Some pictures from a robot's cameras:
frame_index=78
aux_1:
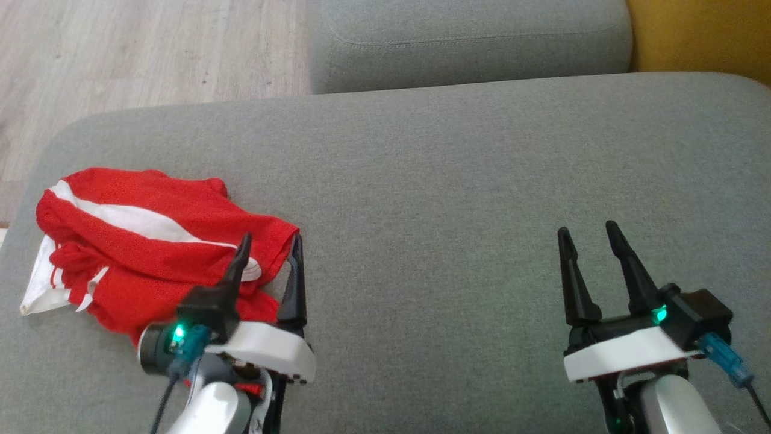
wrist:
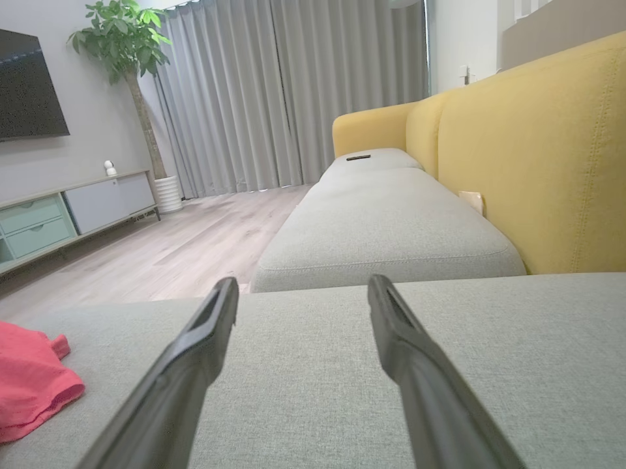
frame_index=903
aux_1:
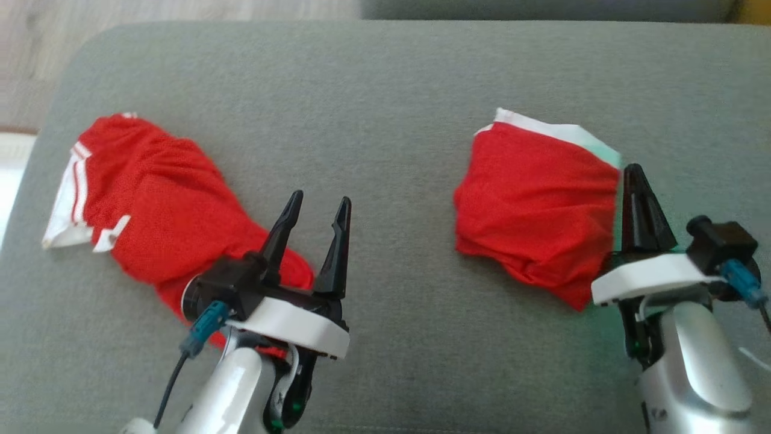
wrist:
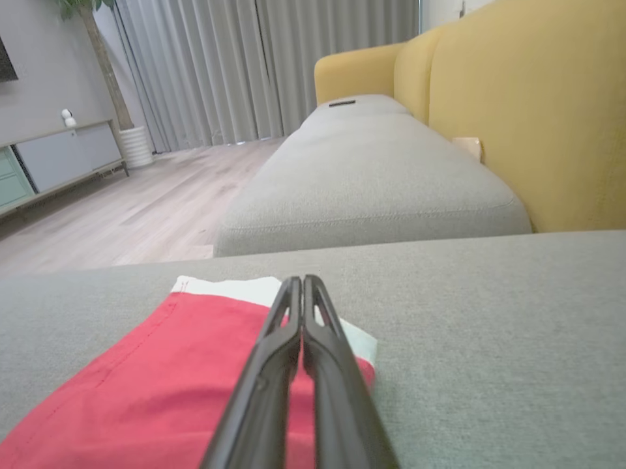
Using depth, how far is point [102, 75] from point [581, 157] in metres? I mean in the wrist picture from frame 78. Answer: about 3.77 meters
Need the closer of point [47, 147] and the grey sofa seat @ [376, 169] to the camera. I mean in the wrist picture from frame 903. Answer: the grey sofa seat @ [376, 169]
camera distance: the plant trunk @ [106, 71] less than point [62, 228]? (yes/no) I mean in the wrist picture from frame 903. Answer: no
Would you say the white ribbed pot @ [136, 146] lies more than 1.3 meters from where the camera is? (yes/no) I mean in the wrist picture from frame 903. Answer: yes
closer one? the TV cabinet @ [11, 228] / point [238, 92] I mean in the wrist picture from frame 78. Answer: the TV cabinet @ [11, 228]
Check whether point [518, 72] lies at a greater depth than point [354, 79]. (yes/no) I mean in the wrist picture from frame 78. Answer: no
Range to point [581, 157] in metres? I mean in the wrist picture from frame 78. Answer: about 0.51 meters
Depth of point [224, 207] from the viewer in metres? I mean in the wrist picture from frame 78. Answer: about 3.32 meters
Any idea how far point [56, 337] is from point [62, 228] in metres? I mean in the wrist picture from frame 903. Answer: about 1.99 meters
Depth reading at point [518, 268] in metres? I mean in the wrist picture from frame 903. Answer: about 0.29 meters
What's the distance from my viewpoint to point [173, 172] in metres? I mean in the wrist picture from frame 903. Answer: about 2.75 meters
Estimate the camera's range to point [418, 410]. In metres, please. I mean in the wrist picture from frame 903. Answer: about 0.17 meters
